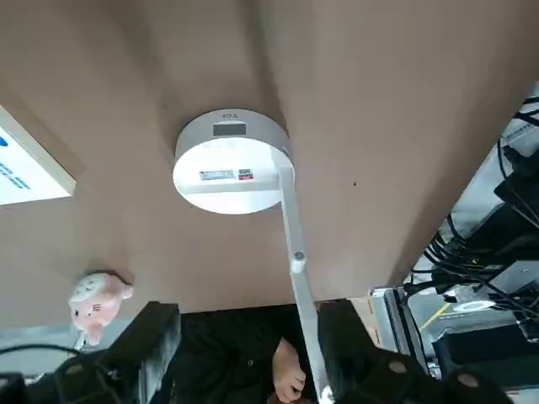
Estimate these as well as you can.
How wide do my fingers need to spread to hold the pink toy?
75 mm
What's the camera depth reading for the pink toy?
512 mm
